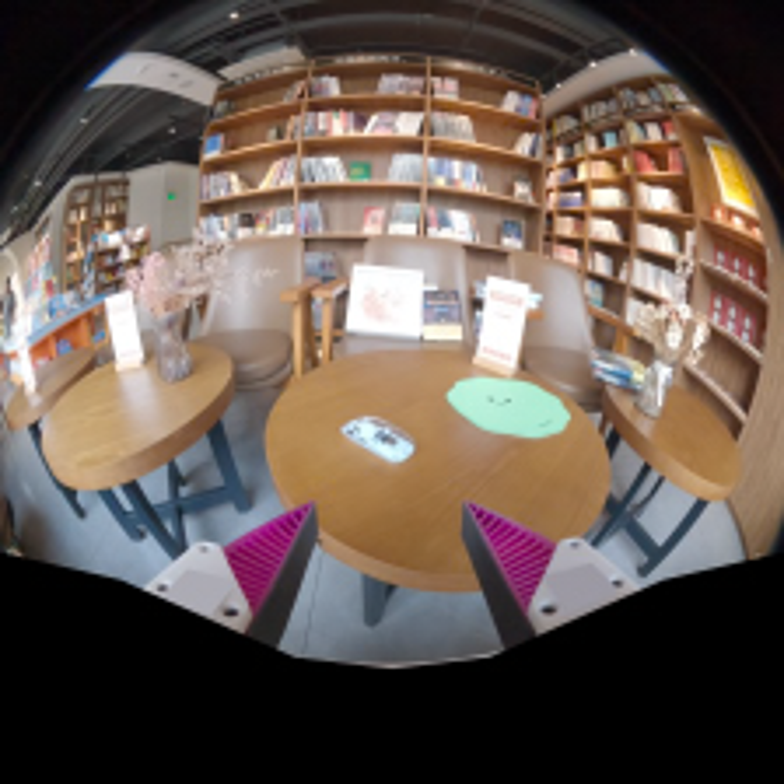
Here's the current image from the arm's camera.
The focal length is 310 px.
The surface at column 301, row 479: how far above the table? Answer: It's 0.000 metres up.
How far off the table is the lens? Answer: The camera is at 0.286 metres.
